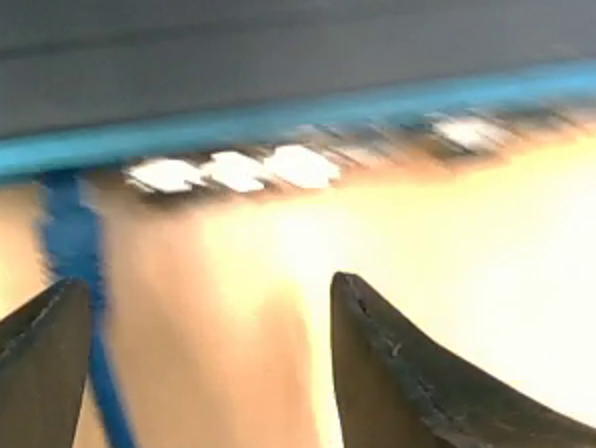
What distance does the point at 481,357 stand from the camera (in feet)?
0.617

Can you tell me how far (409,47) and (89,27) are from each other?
58mm

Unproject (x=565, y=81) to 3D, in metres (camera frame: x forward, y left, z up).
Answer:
(0.150, -0.050, 0.027)

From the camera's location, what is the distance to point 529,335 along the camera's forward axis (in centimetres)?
19.0

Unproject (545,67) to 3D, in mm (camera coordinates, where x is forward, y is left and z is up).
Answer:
(150, -46, 29)

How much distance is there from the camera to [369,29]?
14.4 centimetres

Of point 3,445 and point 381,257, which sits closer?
point 3,445

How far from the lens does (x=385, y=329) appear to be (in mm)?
114

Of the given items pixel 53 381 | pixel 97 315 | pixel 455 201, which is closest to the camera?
pixel 53 381

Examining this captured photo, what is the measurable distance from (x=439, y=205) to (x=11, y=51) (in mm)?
103

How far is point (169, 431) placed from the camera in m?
0.174

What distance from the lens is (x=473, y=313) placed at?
18.8cm

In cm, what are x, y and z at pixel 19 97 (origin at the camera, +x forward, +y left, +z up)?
(13.2, 4.8, 2.2)

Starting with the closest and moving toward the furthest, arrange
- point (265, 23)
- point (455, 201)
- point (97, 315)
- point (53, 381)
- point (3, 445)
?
point (3, 445) → point (53, 381) → point (265, 23) → point (97, 315) → point (455, 201)

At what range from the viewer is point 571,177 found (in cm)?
19.4

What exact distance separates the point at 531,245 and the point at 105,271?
99 mm

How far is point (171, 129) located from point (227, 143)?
0.010m

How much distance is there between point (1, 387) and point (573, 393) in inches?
5.58

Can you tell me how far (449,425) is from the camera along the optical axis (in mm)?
81

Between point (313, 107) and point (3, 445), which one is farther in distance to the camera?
point (313, 107)

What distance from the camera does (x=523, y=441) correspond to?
0.249 ft

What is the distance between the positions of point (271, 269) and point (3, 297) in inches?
2.35

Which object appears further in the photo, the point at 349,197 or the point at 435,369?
the point at 349,197
